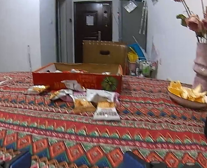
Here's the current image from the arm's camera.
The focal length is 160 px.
In this image, the depth of the point at (165, 58) is roughly 179cm.
The depth of the red cardboard box @ (77, 80) is 56cm.
The point at (10, 9) has a depth from the camera of 266cm.
From where the picture was taken, the point at (178, 20) is about 136cm away.
The photo places the point at (21, 2) at a depth of 262cm.
